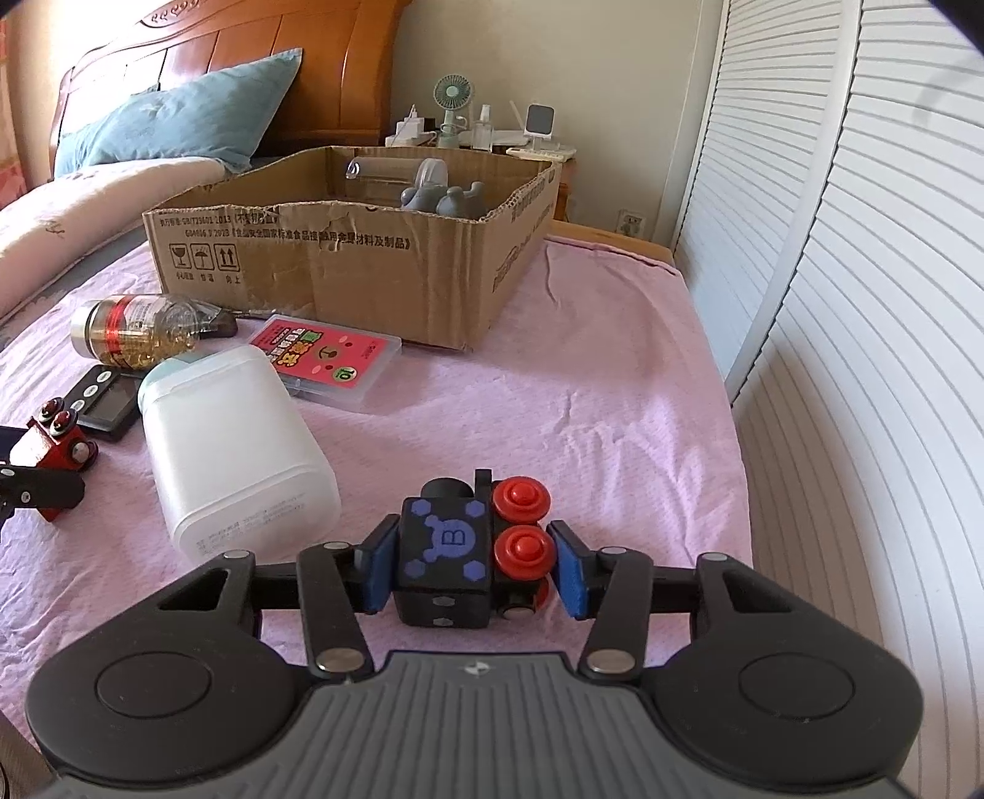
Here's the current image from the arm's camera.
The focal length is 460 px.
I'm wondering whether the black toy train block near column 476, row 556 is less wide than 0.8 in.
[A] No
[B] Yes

A

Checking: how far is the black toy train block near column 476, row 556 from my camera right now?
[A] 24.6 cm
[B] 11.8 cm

B

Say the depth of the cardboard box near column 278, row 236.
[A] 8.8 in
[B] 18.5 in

A

